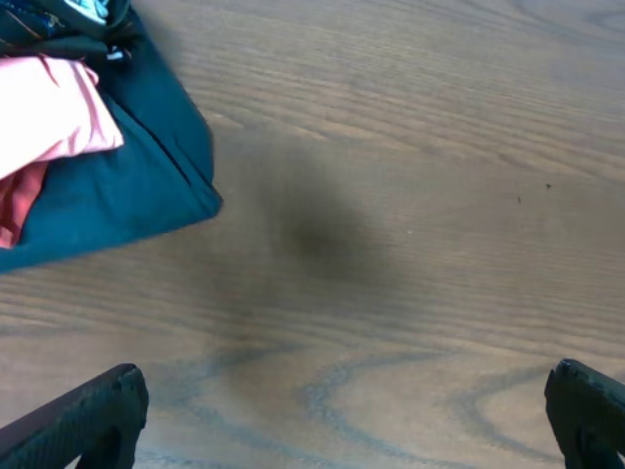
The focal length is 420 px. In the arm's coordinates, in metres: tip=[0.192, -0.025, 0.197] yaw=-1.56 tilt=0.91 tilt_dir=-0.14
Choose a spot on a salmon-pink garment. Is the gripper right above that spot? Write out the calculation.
Salmon-pink garment: at (20, 112)
Going straight down, the gripper lands at: (283, 417)
Error right in the image ≈ -0.155 m
Error up in the image ≈ 0.140 m
Image right, in the arm's axes = (cos(yaw), sin(yaw)) = (cos(-1.56), sin(-1.56)) = (0.011, -1.000)
Image up, in the arm's axes = (-sin(yaw), cos(yaw)) = (1.000, 0.011)
Move = error right × image right + error up × image up = -0.155 × (0.011, -1.000) + 0.140 × (1.000, 0.011) = (0.138, 0.157) m
Goal = tip + move = (0.192, -0.025) + (0.138, 0.157) = (0.330, 0.132) m
Length of the move = √(0.138² + 0.157²) = 0.209 m
Lined up (within 0.02 m)? 0.209 ≥ 0.02, so no
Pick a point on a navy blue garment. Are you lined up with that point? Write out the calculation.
Navy blue garment: at (124, 194)
Going straight down, the gripper lands at: (283, 417)
Error right in the image ≈ -0.117 m
Error up in the image ≈ 0.130 m
Image right, in the arm's axes = (cos(yaw), sin(yaw)) = (cos(-1.56), sin(-1.56)) = (0.011, -1.000)
Image up, in the arm's axes = (-sin(yaw), cos(yaw)) = (1.000, 0.011)
Move = error right × image right + error up × image up = -0.117 × (0.011, -1.000) + 0.130 × (1.000, 0.011) = (0.129, 0.118) m
Goal = tip + move = (0.192, -0.025) + (0.129, 0.118) = (0.321, 0.093) m
Length of the move = √(0.129² + 0.118²) = 0.175 m
Lined up (within 0.02 m)? 0.175 ≥ 0.02, so no
